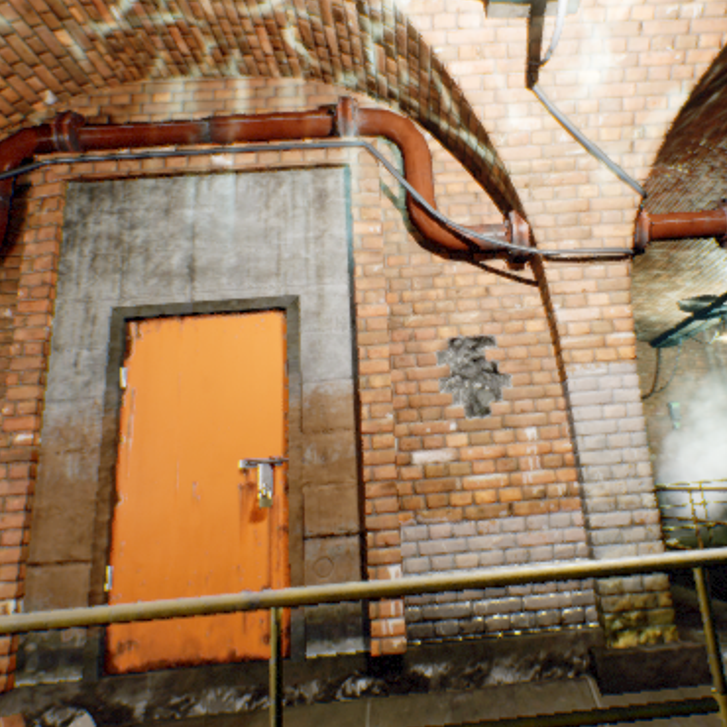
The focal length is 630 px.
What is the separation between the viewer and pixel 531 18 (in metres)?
3.57

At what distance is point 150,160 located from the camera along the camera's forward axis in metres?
4.59

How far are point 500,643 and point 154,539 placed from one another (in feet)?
7.16

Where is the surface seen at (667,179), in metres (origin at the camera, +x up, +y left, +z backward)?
(2.13, -3.52, -6.72)

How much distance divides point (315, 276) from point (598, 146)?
212cm

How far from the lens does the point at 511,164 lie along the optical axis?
3997 mm

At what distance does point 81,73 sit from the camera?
471 cm

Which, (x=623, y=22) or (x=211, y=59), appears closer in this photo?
(x=623, y=22)

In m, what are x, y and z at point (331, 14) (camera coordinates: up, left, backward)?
(2.32, 0.21, -3.97)

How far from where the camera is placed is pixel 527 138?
3938mm

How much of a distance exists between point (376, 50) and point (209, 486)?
3.07 m

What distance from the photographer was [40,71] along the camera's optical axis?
15.0 feet

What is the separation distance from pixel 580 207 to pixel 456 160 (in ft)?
3.46

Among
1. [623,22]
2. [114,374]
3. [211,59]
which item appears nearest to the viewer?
[623,22]

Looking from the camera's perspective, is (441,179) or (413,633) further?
(441,179)

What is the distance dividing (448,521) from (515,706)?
3.42 feet

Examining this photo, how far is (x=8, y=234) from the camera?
473 cm

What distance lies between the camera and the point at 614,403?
12.9 ft

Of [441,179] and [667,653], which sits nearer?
[667,653]

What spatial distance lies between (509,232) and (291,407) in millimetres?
1876

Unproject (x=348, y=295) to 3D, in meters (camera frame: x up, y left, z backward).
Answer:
(0.49, 0.08, -4.35)

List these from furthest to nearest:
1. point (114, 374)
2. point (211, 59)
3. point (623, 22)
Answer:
point (211, 59), point (114, 374), point (623, 22)

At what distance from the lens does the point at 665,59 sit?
12.0 feet
